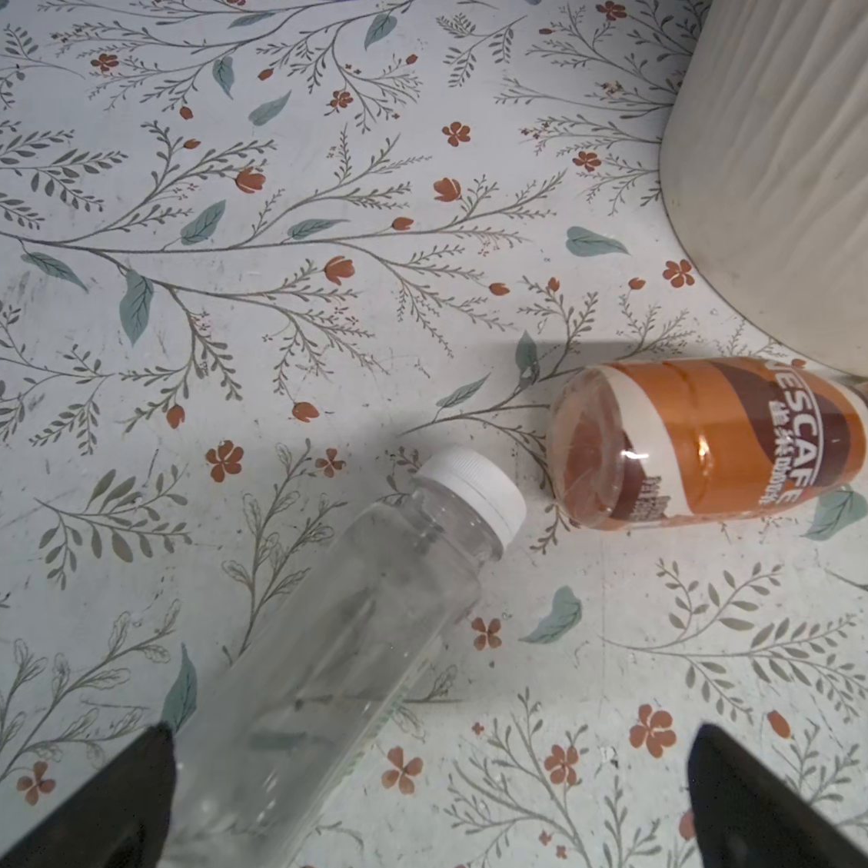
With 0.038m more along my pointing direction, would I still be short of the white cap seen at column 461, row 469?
yes
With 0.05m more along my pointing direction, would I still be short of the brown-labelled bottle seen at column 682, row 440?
yes
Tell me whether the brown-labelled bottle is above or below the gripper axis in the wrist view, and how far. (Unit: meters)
up by 0.020
